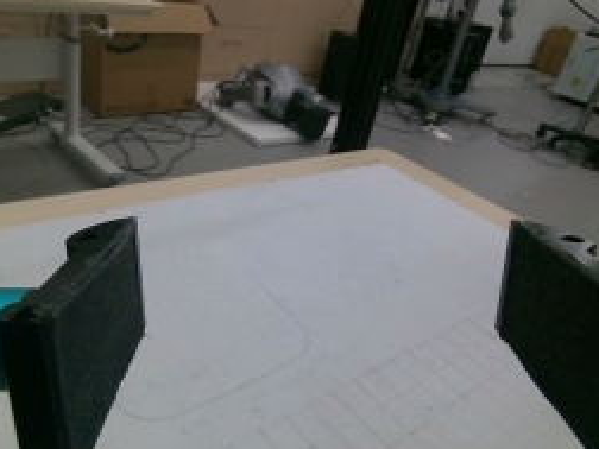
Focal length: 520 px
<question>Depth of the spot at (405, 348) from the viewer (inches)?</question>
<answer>15.1 inches</answer>
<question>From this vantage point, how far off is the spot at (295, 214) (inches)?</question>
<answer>20.8 inches</answer>
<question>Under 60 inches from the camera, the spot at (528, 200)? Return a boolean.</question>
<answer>false</answer>
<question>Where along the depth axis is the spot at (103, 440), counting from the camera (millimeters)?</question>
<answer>266 millimeters</answer>
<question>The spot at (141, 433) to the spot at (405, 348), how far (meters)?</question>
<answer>0.198 meters</answer>
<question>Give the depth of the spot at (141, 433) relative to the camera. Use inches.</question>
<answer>10.8 inches</answer>
